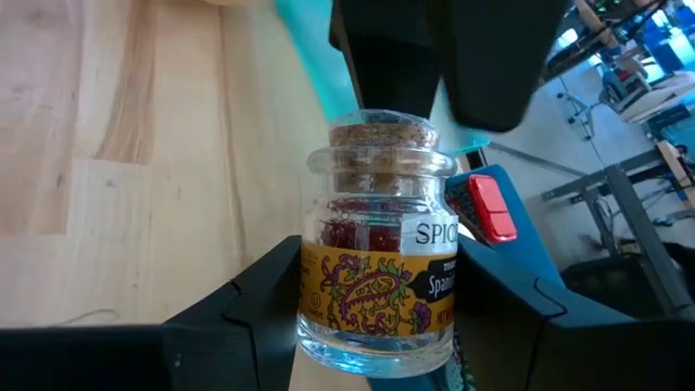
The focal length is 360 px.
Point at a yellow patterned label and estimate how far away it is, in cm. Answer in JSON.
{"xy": [373, 292], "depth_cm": 7.7}
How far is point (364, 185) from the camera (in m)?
0.08
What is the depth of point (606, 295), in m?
2.17
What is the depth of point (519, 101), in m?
0.06
